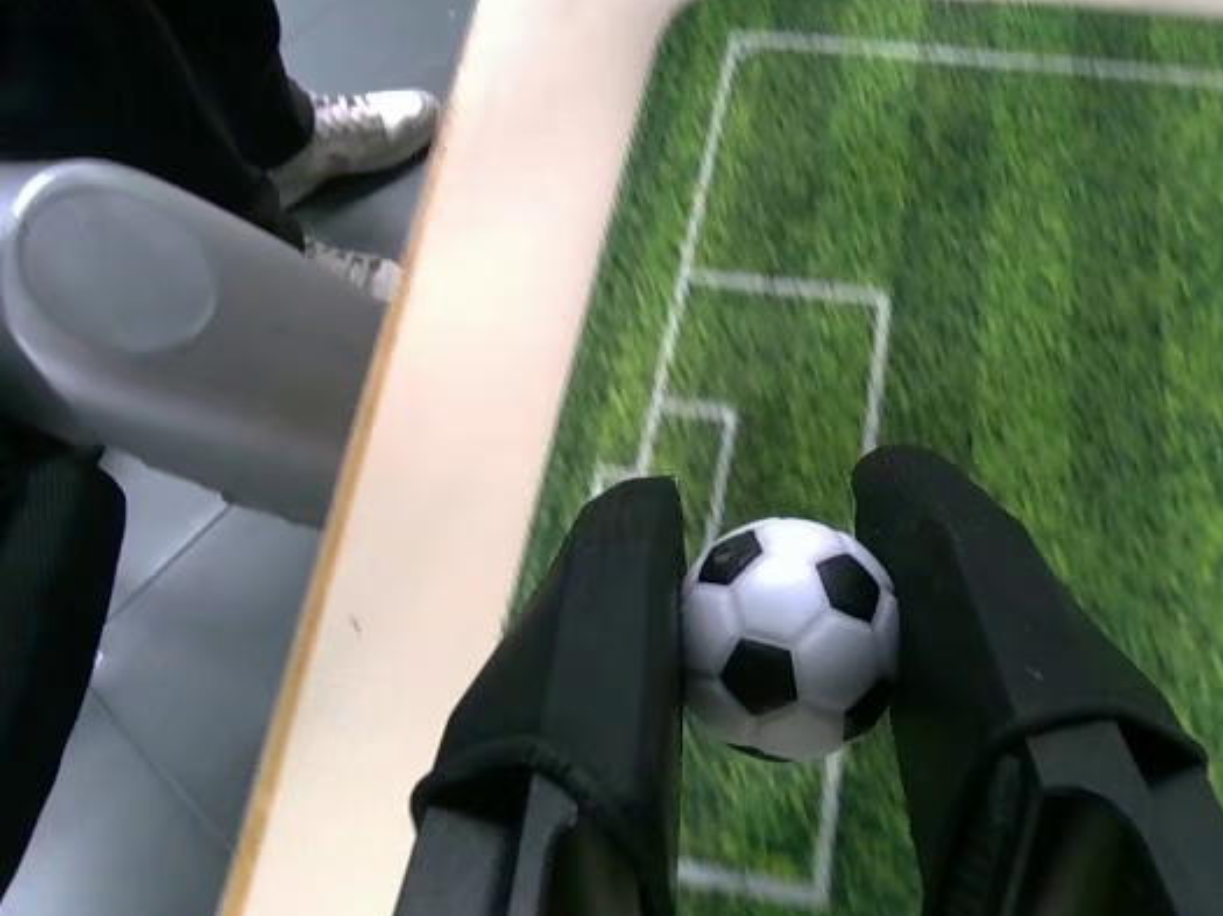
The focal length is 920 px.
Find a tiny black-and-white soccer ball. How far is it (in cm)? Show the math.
Position in the image: (788, 637)
Opposite edges: (790, 518), (790, 761)
Size in the image = 761 − 518 = 243 px
Real size ≈ 2.1 cm
Depth = focal length × real size ÷ size in the image = 920 × 2.1 ÷ 243 = 8.0 cm
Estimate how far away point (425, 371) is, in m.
0.146
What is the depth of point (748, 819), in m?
0.117
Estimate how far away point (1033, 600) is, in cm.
6.9
